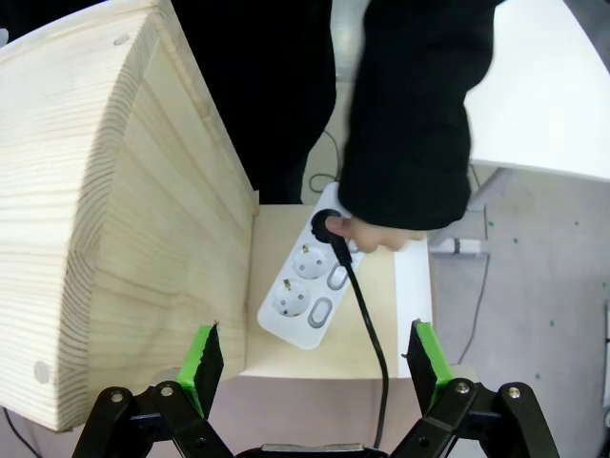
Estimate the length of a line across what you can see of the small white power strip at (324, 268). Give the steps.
Actual size: about 6.6 cm
Opposite edges: (291, 251), (348, 281)
Size in the image = sqrt((348 - 291)^2 + (281 - 251)^2) = 64 px
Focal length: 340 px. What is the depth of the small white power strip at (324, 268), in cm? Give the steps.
Depth = focal length * actual size / size in the image = 340 * 6.6 / 64 = 35.1 cm
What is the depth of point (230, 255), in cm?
30.3
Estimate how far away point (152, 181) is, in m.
0.16
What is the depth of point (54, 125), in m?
0.11
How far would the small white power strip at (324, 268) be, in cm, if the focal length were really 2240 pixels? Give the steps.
Depth = focal length * actual size / size in the image = 2240 * 6.6 / 64 = 231.0 cm
